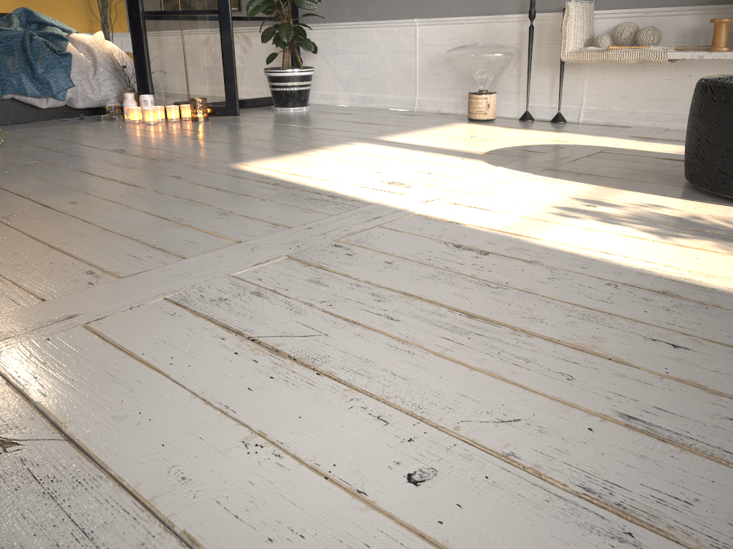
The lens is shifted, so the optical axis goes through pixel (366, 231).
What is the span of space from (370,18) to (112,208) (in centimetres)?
303

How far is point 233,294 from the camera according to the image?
4.06 feet

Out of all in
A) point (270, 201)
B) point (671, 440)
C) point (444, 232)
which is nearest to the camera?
point (671, 440)

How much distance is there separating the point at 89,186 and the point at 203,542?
1.85 m

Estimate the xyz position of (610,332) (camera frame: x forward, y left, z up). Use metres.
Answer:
(1.05, -0.40, -0.17)

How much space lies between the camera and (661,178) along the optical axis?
215cm

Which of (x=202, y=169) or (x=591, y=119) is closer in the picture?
(x=202, y=169)

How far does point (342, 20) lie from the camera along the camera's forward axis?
464 cm

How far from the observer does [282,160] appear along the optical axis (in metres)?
2.63

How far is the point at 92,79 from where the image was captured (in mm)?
4258

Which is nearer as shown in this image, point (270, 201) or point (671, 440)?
point (671, 440)

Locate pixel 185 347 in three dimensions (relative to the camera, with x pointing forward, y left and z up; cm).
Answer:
(103, 29, -19)

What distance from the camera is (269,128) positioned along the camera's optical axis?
142 inches

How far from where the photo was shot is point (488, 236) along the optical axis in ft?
5.15

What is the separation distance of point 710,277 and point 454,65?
8.29ft

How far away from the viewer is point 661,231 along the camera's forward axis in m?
1.58

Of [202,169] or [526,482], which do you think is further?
[202,169]

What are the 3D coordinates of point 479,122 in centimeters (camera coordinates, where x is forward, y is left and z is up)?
(366, -65, 63)

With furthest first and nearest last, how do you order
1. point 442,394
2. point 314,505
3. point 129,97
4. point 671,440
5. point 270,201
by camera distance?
point 129,97 → point 270,201 → point 442,394 → point 671,440 → point 314,505

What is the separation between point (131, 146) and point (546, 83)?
2315 mm

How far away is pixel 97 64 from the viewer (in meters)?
4.27

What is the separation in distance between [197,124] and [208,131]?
1.10ft

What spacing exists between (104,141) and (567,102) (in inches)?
100
